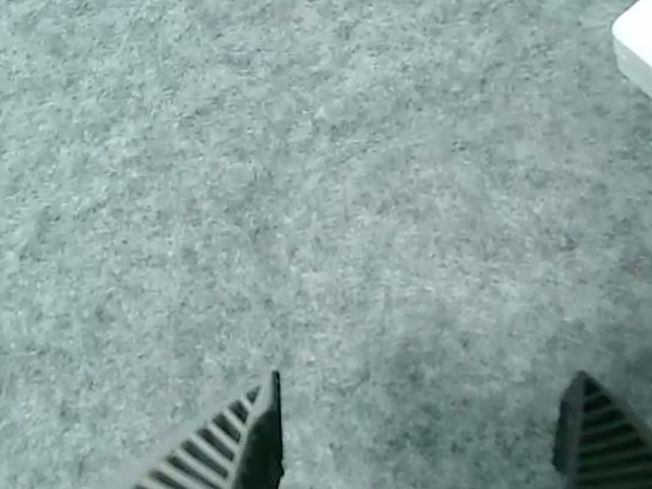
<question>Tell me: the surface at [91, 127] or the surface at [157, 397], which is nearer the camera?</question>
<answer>The surface at [157, 397]</answer>
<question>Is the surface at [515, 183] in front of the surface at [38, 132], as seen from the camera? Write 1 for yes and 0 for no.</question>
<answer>1</answer>
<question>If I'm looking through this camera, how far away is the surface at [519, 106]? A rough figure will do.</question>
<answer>~0.17m</answer>
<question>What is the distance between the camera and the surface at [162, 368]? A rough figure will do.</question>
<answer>~0.17m</answer>
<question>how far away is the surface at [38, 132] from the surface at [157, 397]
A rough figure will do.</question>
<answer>~0.09m</answer>
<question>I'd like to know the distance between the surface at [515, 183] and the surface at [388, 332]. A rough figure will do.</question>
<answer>~0.05m</answer>
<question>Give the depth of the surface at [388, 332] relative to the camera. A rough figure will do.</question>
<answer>~0.16m</answer>
